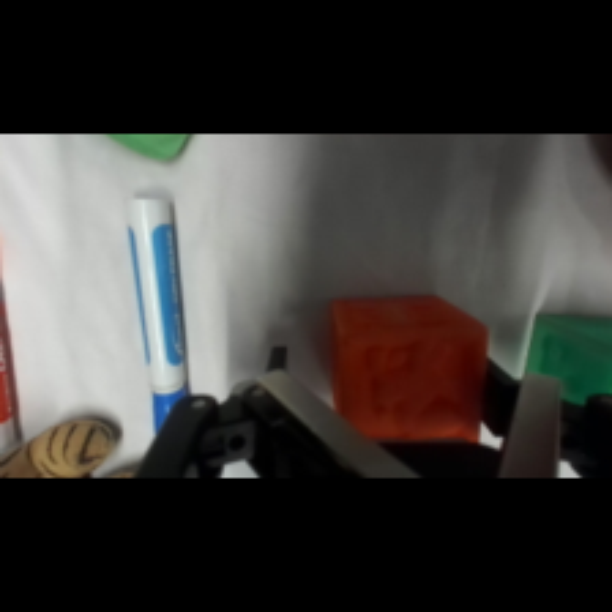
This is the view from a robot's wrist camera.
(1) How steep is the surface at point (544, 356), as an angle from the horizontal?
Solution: 74 degrees
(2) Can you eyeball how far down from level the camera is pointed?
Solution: 77 degrees
